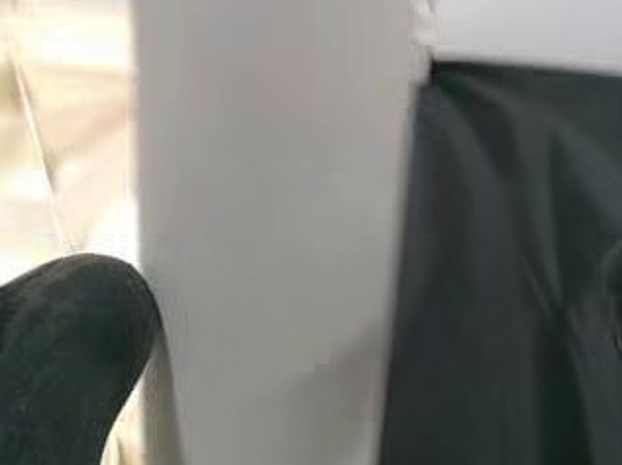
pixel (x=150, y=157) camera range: 99 mm.
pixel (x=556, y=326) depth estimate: 308 mm.
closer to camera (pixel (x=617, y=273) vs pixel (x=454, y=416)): Pixel (x=617, y=273).
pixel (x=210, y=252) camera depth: 97 mm.
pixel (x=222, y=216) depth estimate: 94 mm.
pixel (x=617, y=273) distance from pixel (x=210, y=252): 52 mm.
